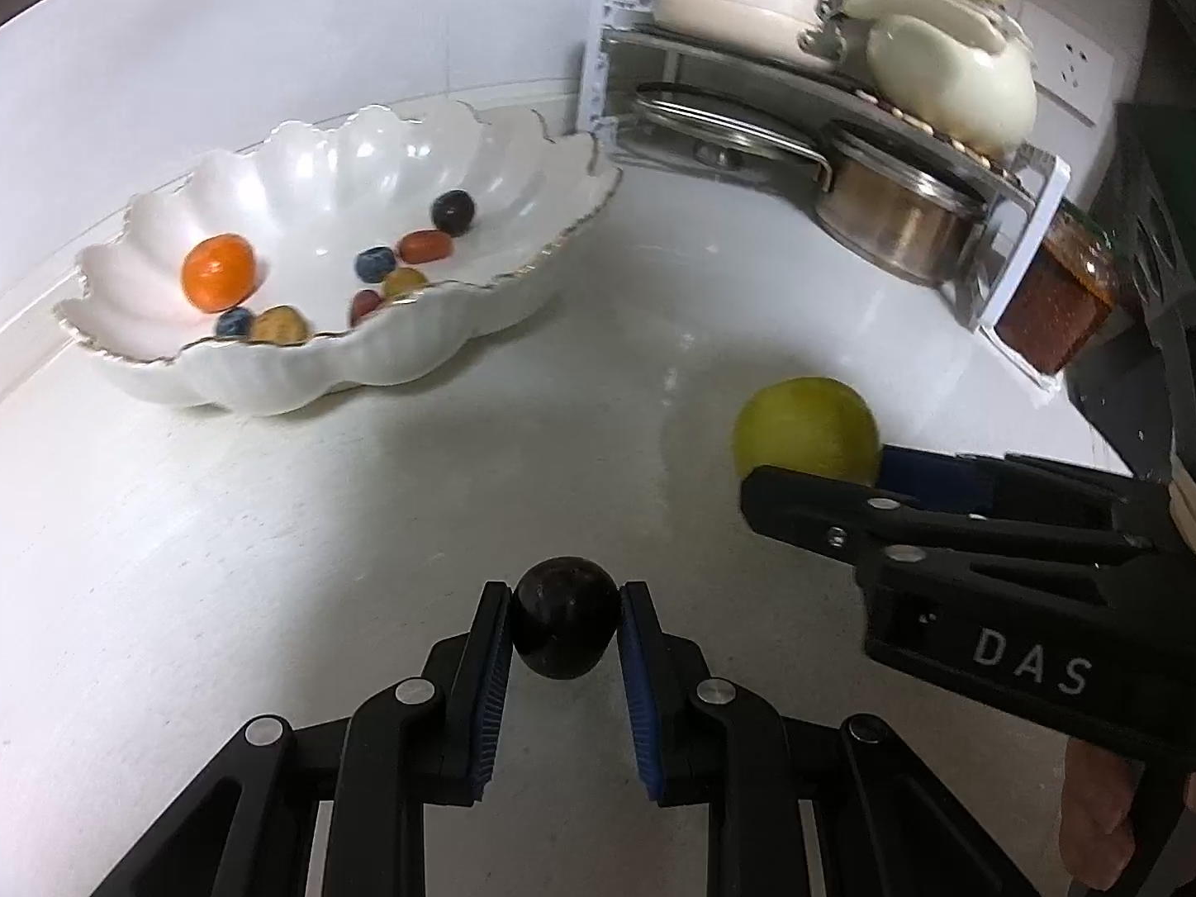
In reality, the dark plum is 1.0 inches wide.
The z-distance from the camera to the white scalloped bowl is 6.5 inches.
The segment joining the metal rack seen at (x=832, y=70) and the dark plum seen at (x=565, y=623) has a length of 18.3 inches.
